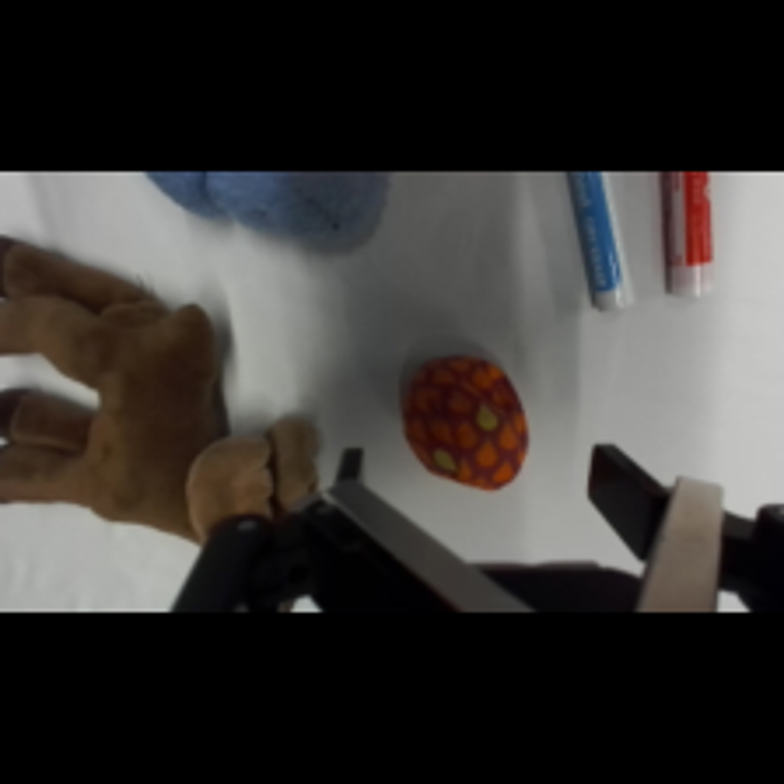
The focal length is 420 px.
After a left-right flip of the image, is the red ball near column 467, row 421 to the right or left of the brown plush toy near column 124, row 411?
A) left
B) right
A)
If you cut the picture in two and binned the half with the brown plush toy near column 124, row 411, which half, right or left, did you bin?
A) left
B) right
A)
